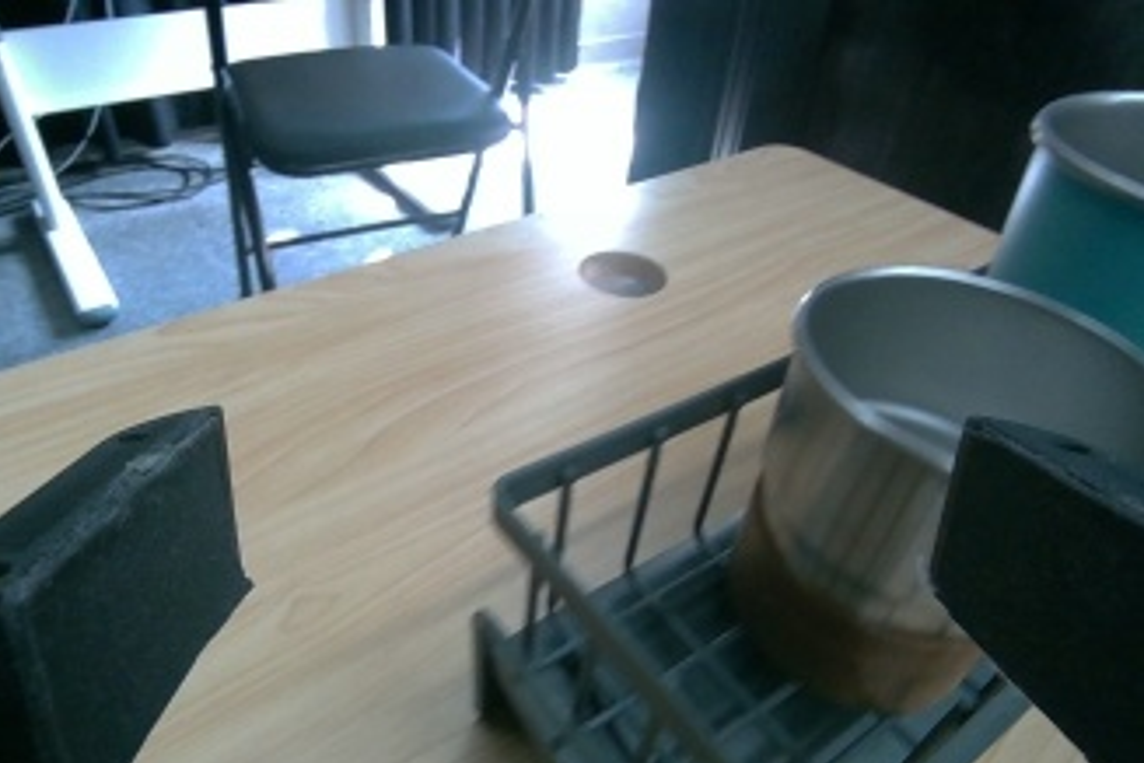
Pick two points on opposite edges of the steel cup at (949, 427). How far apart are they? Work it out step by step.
Real span ≈ 10.4 cm
Edges: (750, 610), (1075, 313)
Apparent span = √((1075 − 750)² + (610 − 313)²) = 440 px
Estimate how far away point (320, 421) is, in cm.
32.7
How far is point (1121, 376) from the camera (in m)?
0.169
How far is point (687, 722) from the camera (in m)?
0.126
